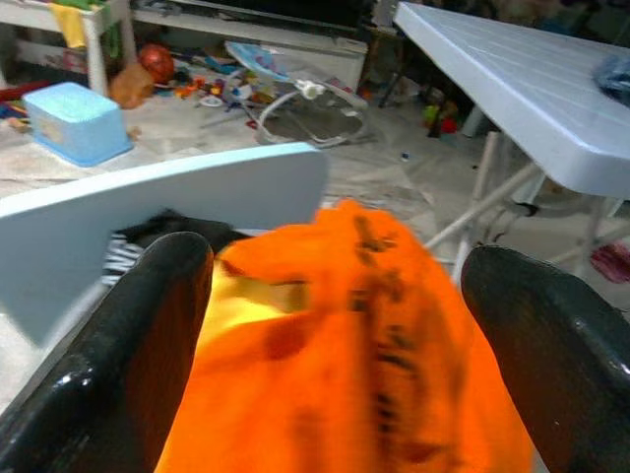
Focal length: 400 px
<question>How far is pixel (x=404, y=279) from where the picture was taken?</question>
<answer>0.258 m.</answer>
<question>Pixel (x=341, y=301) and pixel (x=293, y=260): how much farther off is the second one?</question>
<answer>0.045 m.</answer>
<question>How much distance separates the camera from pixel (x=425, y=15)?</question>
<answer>0.857 m.</answer>
